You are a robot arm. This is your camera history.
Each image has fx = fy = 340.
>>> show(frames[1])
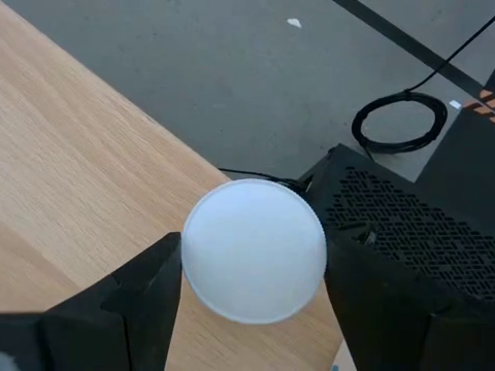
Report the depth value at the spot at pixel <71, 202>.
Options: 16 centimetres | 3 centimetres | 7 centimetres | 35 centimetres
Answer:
16 centimetres
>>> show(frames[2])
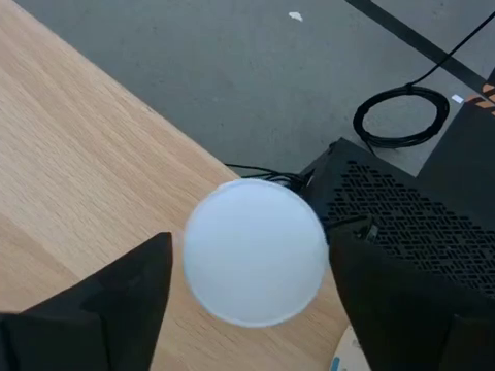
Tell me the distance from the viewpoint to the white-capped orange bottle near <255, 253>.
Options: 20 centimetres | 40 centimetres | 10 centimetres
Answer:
10 centimetres
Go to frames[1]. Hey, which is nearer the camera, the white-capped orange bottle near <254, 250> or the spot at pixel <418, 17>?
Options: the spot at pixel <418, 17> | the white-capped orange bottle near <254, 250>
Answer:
the white-capped orange bottle near <254, 250>
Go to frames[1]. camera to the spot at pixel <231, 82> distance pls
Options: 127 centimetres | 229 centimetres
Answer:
127 centimetres
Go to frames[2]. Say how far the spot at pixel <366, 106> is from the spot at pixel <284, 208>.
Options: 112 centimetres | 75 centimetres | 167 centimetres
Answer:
112 centimetres
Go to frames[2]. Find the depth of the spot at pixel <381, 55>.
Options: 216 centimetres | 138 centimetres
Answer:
138 centimetres
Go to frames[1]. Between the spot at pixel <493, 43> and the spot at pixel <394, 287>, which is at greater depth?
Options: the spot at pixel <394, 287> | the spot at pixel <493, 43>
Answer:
the spot at pixel <493, 43>
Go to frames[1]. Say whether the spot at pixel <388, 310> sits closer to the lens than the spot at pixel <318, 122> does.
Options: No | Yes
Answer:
Yes
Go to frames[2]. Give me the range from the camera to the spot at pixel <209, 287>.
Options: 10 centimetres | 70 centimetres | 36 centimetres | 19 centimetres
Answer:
10 centimetres
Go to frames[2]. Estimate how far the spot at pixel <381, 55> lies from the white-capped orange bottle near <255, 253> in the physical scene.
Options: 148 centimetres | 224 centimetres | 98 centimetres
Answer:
148 centimetres
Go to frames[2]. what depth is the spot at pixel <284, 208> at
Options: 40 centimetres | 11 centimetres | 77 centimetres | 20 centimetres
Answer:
11 centimetres
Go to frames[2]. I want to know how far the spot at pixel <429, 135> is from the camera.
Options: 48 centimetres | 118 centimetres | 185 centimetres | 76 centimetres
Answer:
118 centimetres
